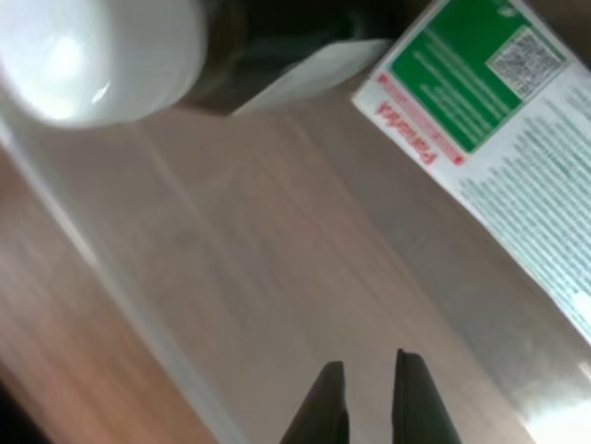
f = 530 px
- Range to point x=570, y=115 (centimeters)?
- The depth is 12.6 cm.
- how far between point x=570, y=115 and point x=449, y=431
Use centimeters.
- approx 9.4 cm
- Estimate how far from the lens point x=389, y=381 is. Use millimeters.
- Approximately 215 mm.
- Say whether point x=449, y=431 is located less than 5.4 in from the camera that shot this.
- yes
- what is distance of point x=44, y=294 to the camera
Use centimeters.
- Approximately 30.4 cm.
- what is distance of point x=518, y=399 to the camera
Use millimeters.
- Approximately 190 mm.
